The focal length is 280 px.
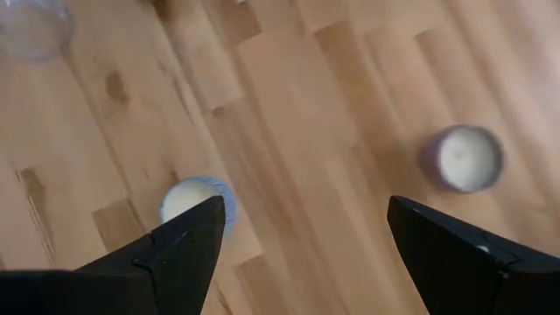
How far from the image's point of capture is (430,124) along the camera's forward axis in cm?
27.8

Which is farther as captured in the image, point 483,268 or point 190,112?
point 190,112

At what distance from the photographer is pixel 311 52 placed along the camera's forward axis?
279 mm

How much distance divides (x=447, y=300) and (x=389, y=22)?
10.91 inches

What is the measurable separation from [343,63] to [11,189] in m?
0.34

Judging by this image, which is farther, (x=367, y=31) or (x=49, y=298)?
(x=367, y=31)

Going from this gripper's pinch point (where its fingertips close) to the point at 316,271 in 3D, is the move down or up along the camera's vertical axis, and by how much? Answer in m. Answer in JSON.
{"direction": "down", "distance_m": 0.088}

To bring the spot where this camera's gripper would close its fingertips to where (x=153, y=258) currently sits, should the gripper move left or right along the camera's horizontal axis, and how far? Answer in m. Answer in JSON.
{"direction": "left", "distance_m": 0.039}

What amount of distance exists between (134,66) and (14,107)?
0.12 meters

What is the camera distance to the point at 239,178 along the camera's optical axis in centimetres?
27.0

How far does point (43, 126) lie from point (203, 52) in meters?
0.17

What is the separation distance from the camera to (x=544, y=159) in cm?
27.7

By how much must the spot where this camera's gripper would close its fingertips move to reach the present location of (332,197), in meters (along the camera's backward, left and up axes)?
(-0.162, -0.034, -0.019)

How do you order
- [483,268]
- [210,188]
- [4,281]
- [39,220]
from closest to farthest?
1. [4,281]
2. [483,268]
3. [210,188]
4. [39,220]

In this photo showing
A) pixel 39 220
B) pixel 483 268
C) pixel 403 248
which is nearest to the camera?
pixel 483 268

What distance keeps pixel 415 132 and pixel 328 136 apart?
8.5 cm

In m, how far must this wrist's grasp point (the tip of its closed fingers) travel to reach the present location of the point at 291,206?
0.16

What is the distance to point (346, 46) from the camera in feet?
0.92

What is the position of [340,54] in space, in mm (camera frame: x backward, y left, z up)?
(-279, -54, 102)

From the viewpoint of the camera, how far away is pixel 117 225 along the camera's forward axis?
264mm

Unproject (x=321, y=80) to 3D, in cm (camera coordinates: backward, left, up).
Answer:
(-27.8, -3.5, 7.6)

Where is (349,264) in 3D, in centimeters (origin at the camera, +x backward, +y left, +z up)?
(-26.7, -6.0, -10.1)

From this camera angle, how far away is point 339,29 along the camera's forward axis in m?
0.28

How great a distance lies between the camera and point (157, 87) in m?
0.27

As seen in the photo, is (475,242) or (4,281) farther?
(475,242)

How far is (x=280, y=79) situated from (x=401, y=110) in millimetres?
122

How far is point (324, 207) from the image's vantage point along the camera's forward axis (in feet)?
0.89
